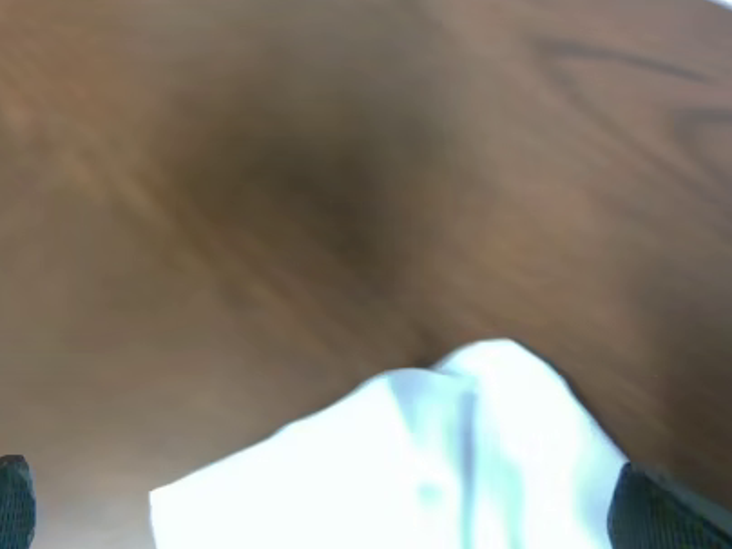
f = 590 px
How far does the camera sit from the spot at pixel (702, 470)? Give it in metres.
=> 0.267 m
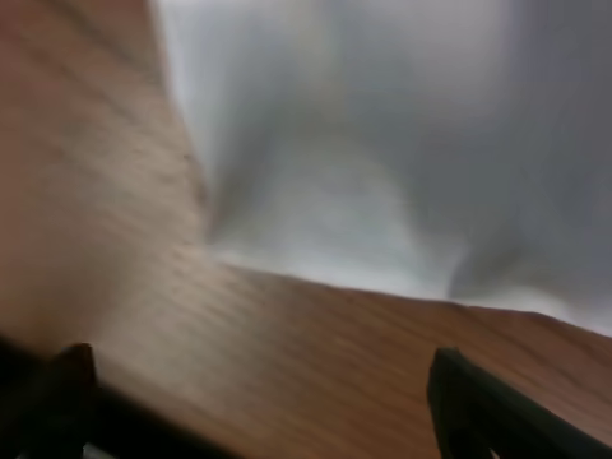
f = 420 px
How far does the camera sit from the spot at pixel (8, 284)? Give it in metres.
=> 0.141 m
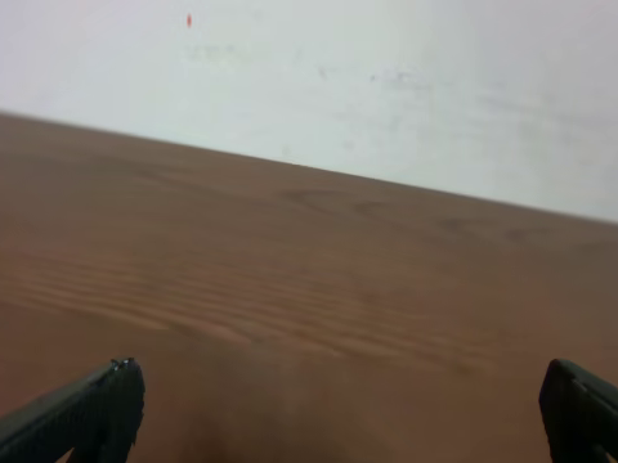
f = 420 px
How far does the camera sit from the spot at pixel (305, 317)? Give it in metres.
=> 0.351 m
